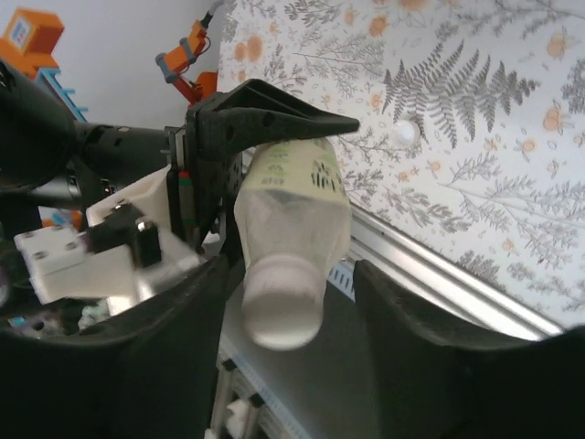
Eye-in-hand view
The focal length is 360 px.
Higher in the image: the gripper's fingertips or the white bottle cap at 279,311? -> In the image, the gripper's fingertips appear higher than the white bottle cap at 279,311.
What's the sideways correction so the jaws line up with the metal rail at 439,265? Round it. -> My estimate is 17 centimetres to the right.
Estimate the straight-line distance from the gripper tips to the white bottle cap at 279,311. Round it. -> Distance is 3 centimetres.
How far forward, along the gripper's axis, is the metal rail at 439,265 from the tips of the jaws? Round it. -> About 14 centimetres.
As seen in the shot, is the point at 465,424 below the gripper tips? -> Yes.
